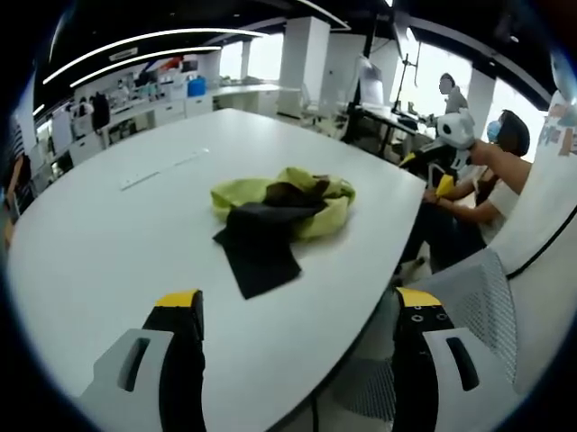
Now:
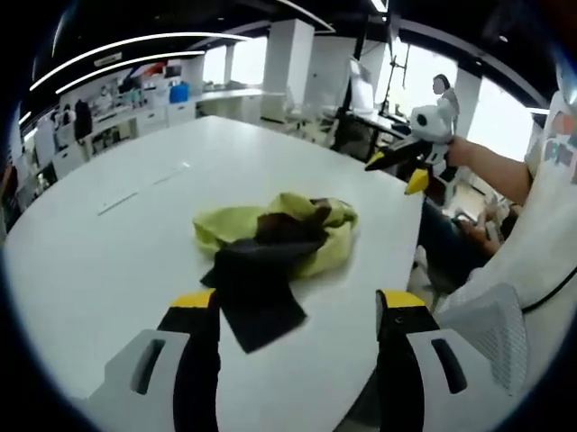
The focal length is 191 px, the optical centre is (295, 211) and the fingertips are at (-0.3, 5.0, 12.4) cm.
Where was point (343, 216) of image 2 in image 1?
[340, 190]
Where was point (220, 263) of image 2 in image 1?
[230, 221]
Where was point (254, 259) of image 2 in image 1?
[260, 218]
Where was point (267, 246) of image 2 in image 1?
[271, 207]
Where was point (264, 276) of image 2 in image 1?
[268, 234]
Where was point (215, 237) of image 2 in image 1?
[230, 203]
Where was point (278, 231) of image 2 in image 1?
[283, 199]
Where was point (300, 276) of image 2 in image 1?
[299, 238]
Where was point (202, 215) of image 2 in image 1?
[219, 186]
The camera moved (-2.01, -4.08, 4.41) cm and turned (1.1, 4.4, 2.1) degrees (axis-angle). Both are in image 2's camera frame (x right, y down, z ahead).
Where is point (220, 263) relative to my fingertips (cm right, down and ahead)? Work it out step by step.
In image 1: (230, 221)
Lens distortion: too large to triangulate
Depth by eye ≈ 21.7 cm
Right of the camera ≈ -9.3 cm
Down from the camera ≈ 6.4 cm
Offset = (right, down, depth) − fingertips = (-9.3, 6.4, 21.7) − (-0.3, 5.0, 12.4) = (-9.0, 1.4, 9.3) cm
Would closing now pinch that exact spot? no
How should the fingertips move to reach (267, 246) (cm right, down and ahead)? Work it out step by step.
In image 1: (271, 207)
Lens distortion: small
With the camera's turn undone = (271, 207) rotated by (-1.1, -4.4, -2.1) degrees = (256, 212)
Disparity in y = 212 − 246 = -34 px
Pixels from centre = 212 − 211 = 1 px
Depth = (focal length × move down − pixels from centre × move ahead) / disparity = (191 × (-4.08) − 1 × 4.41) / (-34) = (-779.28 − 4.41) / (-34) = -783.69 / (-34) = 23.0 cm
Right of the camera ≈ -3.5 cm
Down from the camera ≈ 4.3 cm
Offset = (right, down, depth) − fingertips = (-3.5, 4.3, 23.0) − (-0.3, 5.0, 12.4) = (-3.2, -0.7, 10.6) cm
Would closing now pinch that exact spot? no
